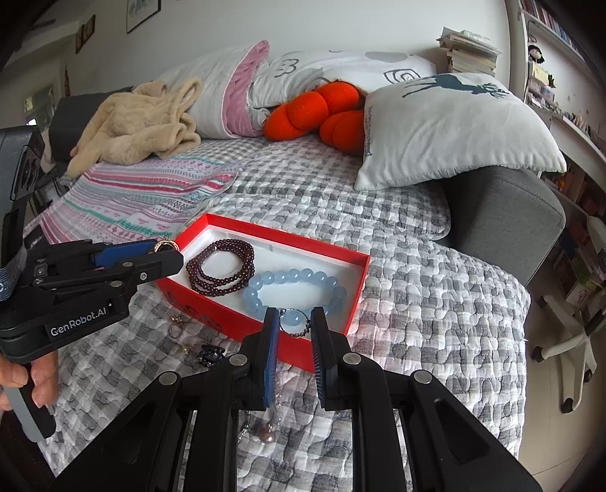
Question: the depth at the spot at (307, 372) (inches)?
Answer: About 6.9 inches from the camera.

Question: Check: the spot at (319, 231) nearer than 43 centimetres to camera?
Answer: yes

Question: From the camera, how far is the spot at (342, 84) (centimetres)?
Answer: 54.7 centimetres from the camera.

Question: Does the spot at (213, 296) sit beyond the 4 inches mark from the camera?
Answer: yes

